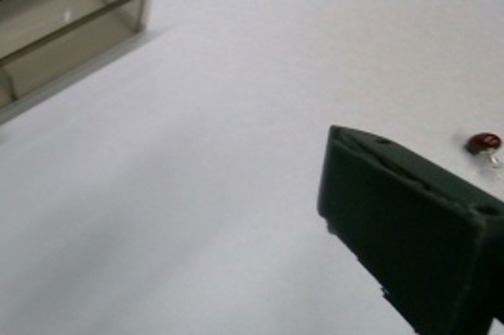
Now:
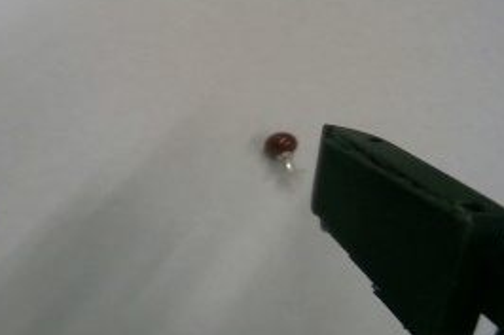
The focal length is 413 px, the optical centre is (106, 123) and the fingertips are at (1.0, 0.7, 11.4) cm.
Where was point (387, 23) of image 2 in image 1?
out of view
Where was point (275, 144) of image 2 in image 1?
[481, 142]
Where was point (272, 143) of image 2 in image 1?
[477, 141]
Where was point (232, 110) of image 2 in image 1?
[433, 112]
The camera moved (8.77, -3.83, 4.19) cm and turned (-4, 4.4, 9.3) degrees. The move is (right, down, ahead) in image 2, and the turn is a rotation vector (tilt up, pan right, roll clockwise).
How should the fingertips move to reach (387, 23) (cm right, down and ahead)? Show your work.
Match in image 1: out of view, so can't triangulate
Depth ≈ 18.8 cm
Right of the camera = (x − centre x) × depth / focal length = (387 − 106) × 18.8 / 413 = 12.8 cm
Down from the camera = (y − centre y) × depth / focal length = (23 − 123) × 18.8 / 413 = -4.6 cm
From the fingertips = (right, down, depth) − fingertips = (12.8, -4.6, 18.8) − (1.0, 0.7, 11.4) = (11.8, -5.3, 7.4) cm
Between the fingers? no
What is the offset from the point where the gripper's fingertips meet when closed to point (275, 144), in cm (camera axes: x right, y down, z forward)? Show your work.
Match in image 1: (481, 142)
Lens distortion: small
Without the rotation = (481, 142) rotated by (4, -4.4, -9.3) degrees = (424, 58)
Disparity in x = 424 − 275 = 149 px
Pixels from centre = 424 − 106 = 318 px
Depth = (focal length × move right − pixels from centre × move ahead) / disparity = (413 × 8.77 − 318 × 4.19) / 149 = (3622.01 − 1332.42) / 149 = 2289.59 / 149 = 15.4 cm
Right of the camera = (x − centre x) × depth / focal length = (275 − 106) × 15.4 / 413 = 6.3 cm
Down from the camera = (y − centre y) × depth / focal length = (144 − 123) × 15.4 / 413 = 0.8 cm
From the fingertips = (right, down, depth) − fingertips = (6.3, 0.8, 15.4) − (1.0, 0.7, 11.4) = (5.3, 0.1, 4.0) cm
Between the fingers? no
